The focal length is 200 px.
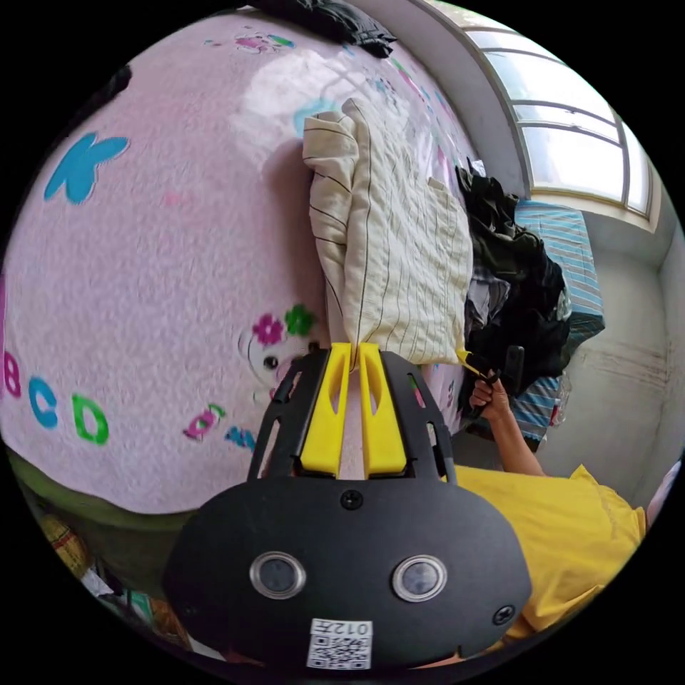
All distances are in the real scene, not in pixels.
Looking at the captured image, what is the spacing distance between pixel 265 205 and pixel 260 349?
0.127m

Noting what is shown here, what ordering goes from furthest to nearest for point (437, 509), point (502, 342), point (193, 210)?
point (502, 342)
point (193, 210)
point (437, 509)

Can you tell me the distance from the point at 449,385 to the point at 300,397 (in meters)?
0.656

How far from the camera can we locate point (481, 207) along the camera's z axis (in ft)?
1.828

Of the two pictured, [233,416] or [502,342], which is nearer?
[233,416]

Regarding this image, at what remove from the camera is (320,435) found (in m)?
0.071

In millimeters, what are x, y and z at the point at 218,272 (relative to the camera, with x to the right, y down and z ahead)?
(-94, -57, 126)

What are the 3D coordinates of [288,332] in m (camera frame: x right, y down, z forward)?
(-0.052, -0.015, 0.183)

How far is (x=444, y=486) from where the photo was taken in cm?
4.8

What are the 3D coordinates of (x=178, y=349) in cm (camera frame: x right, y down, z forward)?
(-11.7, 0.1, 11.3)

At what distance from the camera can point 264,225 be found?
0.471ft

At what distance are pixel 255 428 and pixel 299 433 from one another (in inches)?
5.08

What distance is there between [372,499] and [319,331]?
0.173m

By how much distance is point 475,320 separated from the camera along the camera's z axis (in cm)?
63.9

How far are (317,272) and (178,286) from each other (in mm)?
128

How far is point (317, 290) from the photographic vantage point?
7.75 inches

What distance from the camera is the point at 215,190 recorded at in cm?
10.8

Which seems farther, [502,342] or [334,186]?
[502,342]

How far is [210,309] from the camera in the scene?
12.7 cm

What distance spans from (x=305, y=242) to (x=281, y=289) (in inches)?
2.09

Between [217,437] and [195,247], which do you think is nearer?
[195,247]

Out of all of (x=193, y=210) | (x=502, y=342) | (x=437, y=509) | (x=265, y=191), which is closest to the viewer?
(x=437, y=509)

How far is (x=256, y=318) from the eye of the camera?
158mm
